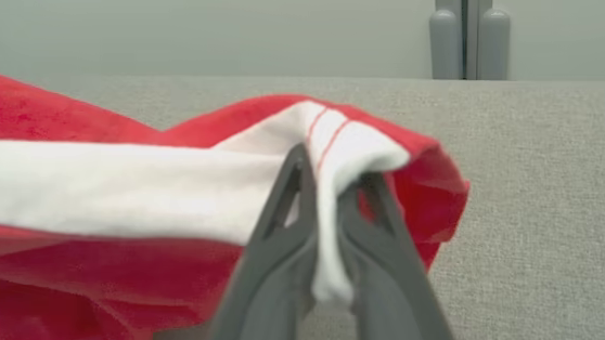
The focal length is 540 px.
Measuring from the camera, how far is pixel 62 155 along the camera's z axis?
0.398 feet

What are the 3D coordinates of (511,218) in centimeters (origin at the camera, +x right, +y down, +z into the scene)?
(12.0, 2.7, 30.9)

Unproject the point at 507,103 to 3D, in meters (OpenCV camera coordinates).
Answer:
(0.151, -0.049, 0.389)

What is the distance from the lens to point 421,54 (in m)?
0.80

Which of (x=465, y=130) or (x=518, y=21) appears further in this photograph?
(x=518, y=21)

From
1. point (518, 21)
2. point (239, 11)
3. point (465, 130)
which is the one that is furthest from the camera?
point (239, 11)

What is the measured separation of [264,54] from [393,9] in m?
0.23

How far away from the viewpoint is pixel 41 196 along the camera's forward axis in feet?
0.39

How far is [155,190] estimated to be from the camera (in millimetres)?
117

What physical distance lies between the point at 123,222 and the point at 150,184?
0.40 inches

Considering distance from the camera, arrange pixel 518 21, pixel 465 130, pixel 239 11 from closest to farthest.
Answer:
pixel 465 130
pixel 518 21
pixel 239 11

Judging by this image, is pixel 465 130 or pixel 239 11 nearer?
pixel 465 130

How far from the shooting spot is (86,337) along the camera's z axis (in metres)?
0.24

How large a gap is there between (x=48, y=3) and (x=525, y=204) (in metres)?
0.91

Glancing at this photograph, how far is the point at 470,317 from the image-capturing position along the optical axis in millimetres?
272

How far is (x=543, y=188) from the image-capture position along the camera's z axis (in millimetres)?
321

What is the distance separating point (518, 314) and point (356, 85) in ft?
0.79

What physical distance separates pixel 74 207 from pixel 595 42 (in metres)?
0.75

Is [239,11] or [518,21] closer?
[518,21]

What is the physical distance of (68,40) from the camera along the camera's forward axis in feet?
3.24

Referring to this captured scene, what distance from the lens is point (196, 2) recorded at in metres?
0.84

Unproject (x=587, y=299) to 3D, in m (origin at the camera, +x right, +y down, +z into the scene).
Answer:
(0.140, 0.063, 0.268)

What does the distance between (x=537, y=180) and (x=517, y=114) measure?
0.07 meters
